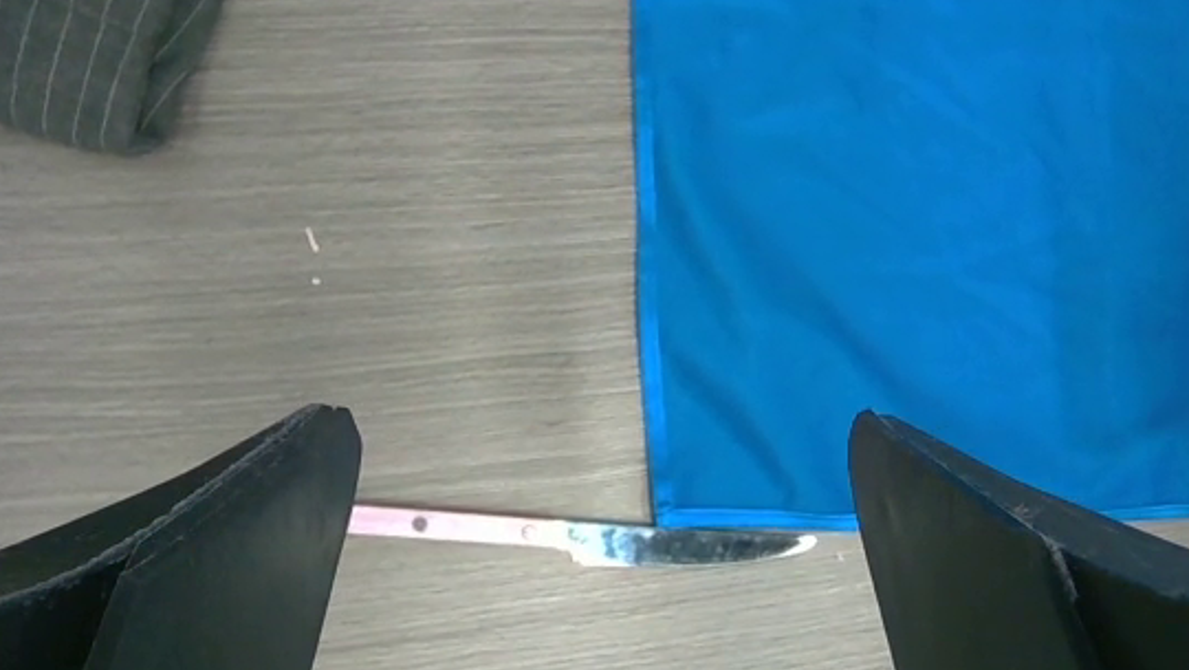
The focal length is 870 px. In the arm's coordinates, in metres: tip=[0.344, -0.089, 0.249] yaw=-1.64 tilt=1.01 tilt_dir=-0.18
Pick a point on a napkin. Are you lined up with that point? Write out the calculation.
Napkin: at (762, 380)
Where the gripper would land, going straight down: (519, 433)
Offset right in the picture ≈ 0.111 m
Offset up in the picture ≈ 0.024 m
Picture right, in the arm's axes = (cos(yaw), sin(yaw)) = (cos(-1.64), sin(-1.64)) = (-0.069, -0.998)
Picture up, in the arm's axes = (-sin(yaw), cos(yaw)) = (0.998, -0.069)
Move = offset right * picture right + offset up * picture up = 0.111 * (-0.069, -0.998) + 0.024 * (0.998, -0.069) = (0.016, -0.112) m
Goal = tip + move = (0.344, -0.089) + (0.016, -0.112) = (0.360, -0.201) m
Distance to move = sqrt(0.016^2 + (-0.112)^2) = 0.113 m
Lined up (within 0.02 m)? 0.113 >= 0.02, so no
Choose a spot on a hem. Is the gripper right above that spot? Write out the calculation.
Hem: at (685, 516)
Where the gripper would land, going straight down: (519, 433)
Offset right in the picture ≈ 0.074 m
Offset up in the picture ≈ -0.038 m
Picture right, in the arm's axes = (cos(yaw), sin(yaw)) = (cos(-1.64), sin(-1.64)) = (-0.069, -0.998)
Picture up, in the arm's axes = (-sin(yaw), cos(yaw)) = (0.998, -0.069)
Move = offset right * picture right + offset up * picture up = 0.074 * (-0.069, -0.998) + (-0.038) * (0.998, -0.069) = (-0.043, -0.071) m
Goal = tip + move = (0.344, -0.089) + (-0.043, -0.071) = (0.301, -0.160) m
Distance to move = sqrt((-0.043)^2 + (-0.071)^2) = 0.083 m
Lined up (within 0.02 m)? 0.083 >= 0.02, so no
